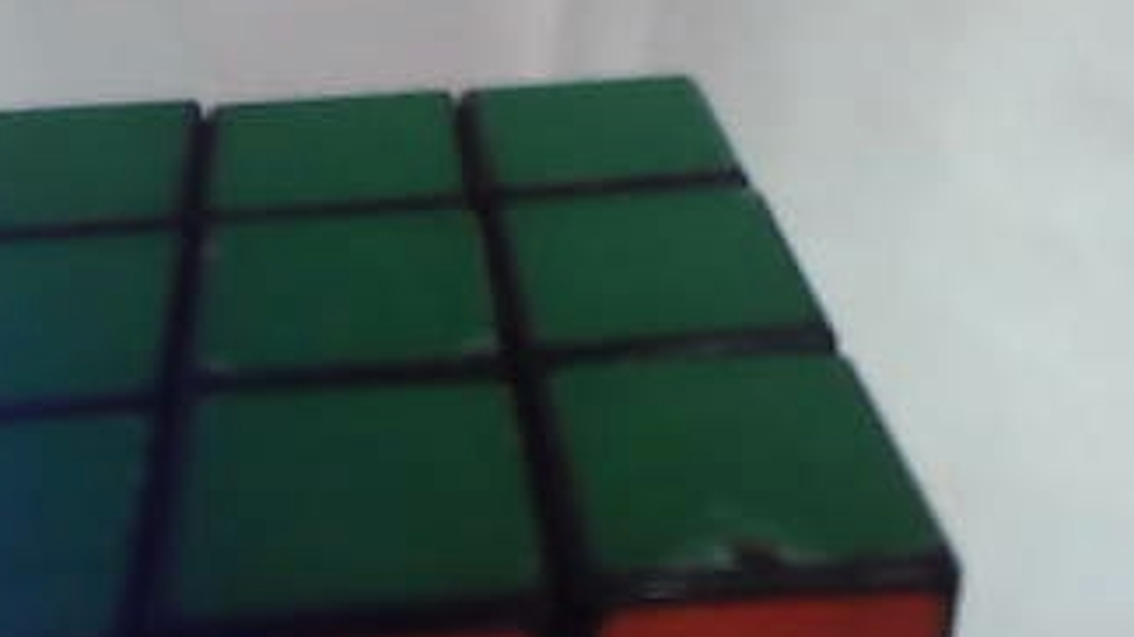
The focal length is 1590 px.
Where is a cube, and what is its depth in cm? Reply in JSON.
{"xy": [764, 554], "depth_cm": 7.7}
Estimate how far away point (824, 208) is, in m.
0.184
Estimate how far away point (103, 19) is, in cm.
18.4
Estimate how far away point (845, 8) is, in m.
0.177
